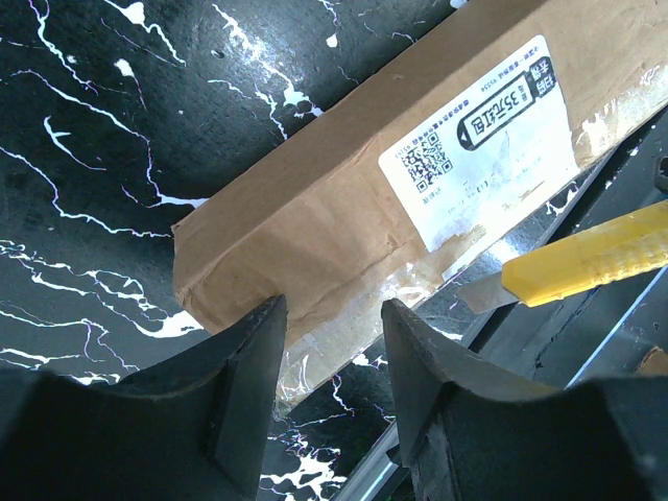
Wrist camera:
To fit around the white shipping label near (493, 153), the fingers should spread 0.075 meters.
